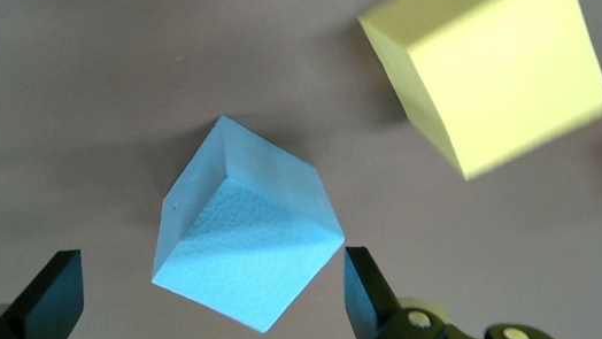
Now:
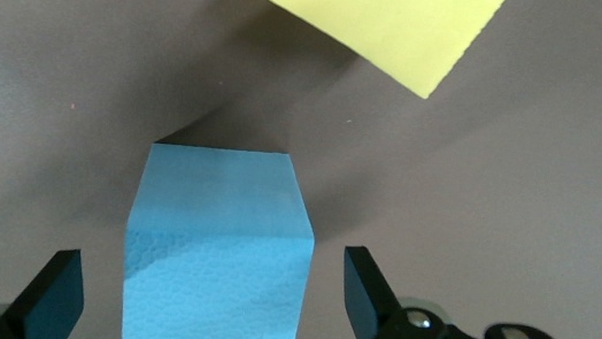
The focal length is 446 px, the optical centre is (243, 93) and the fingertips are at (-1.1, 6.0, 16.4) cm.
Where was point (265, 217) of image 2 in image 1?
[312, 208]
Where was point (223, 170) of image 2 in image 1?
[276, 160]
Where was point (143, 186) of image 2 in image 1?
[225, 148]
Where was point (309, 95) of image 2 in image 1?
[353, 132]
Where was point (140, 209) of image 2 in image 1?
[232, 166]
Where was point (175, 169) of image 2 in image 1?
[244, 144]
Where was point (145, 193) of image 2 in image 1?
[232, 155]
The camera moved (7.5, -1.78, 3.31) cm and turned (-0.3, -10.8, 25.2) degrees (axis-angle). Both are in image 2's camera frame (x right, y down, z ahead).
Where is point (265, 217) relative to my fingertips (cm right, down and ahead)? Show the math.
In image 1: (312, 208)
Lens distortion: small
With the camera's turn undone = (312, 208) rotated by (0.3, 10.8, -25.2) degrees = (444, 151)
Disparity in x = 444 - 265 = 179 px
Pixels from centre = 444 - 243 = 201 px
Depth = (focal length * move right - pixels from centre * move ahead) / disparity = (446 * 7.5 - 201 * 3.31) / 179 = (3345 - 665.31) / 179 = 2679.69 / 179 = 15.0 cm
Right of the camera = (x - centre x) * depth / focal length = (265 - 243) * 15.0 / 446 = 0.7 cm
Down from the camera = (y - centre y) * depth / focal length = (217 - 93) * 15.0 / 446 = 4.2 cm
From the fingertips = (right, down, depth) - fingertips = (0.7, 4.2, 15.0) - (-1.1, 6.0, 16.4) = (1.8, -1.8, -1.4) cm
Would closing now pinch that exact spot? no
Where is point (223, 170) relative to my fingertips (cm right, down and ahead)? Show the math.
In image 1: (276, 160)
Lens distortion: small
With the camera's turn undone = (276, 160) rotated by (0.3, 10.8, -25.2) degrees = (386, 120)
Disparity in x = 386 - 223 = 163 px
Pixels from centre = 386 - 243 = 143 px
Depth = (focal length * move right - pixels from centre * move ahead) / disparity = (446 * 7.5 - 143 * 3.31) / 163 = (3345 - 473.33) / 163 = 2871.67 / 163 = 17.6 cm
Right of the camera = (x - centre x) * depth / focal length = (223 - 243) * 17.6 / 446 = -0.8 cm
Down from the camera = (y - centre y) * depth / focal length = (170 - 93) * 17.6 / 446 = 3.0 cm
From the fingertips = (right, down, depth) - fingertips = (-0.8, 3.0, 17.6) - (-1.1, 6.0, 16.4) = (0.3, -3.0, 1.2) cm
Would closing now pinch that exact spot? no
